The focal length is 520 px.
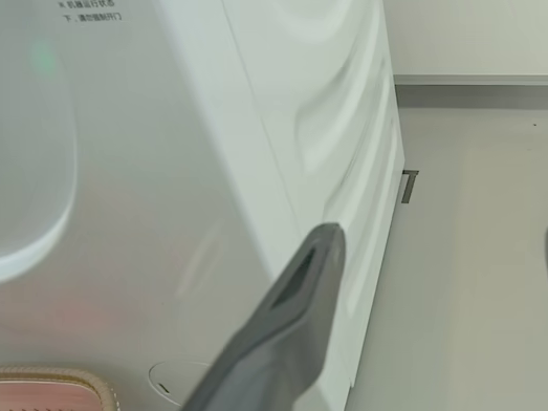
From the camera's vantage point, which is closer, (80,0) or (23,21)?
(80,0)

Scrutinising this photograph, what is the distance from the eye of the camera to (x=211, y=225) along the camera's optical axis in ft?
1.120

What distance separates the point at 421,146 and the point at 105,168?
2.159ft

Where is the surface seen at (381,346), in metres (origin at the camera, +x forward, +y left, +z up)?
(0.583, -0.119, -0.163)

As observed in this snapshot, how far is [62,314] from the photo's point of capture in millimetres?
458

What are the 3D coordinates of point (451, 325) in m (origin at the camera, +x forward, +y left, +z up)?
(0.577, -0.201, -0.142)

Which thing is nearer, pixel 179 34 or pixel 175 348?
pixel 179 34

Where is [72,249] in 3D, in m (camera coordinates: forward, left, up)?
(0.393, 0.132, -0.030)

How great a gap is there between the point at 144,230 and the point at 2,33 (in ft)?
0.419

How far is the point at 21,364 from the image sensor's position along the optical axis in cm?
54.4

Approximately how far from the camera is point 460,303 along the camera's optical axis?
1.959 feet

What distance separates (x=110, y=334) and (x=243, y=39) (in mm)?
272

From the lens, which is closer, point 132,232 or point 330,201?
point 132,232

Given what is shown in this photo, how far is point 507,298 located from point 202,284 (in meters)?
0.384

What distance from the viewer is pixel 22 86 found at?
1.110ft

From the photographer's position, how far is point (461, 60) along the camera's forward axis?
0.841 m

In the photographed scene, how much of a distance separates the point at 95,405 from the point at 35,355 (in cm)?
8.0

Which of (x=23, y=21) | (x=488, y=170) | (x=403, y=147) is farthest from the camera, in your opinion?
(x=403, y=147)

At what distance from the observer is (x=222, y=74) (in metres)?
0.305

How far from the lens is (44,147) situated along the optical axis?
36.3 cm

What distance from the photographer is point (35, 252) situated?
420mm

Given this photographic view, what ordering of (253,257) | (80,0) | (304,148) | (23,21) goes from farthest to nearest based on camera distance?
(304,148), (253,257), (23,21), (80,0)

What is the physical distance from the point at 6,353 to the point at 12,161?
0.232 m
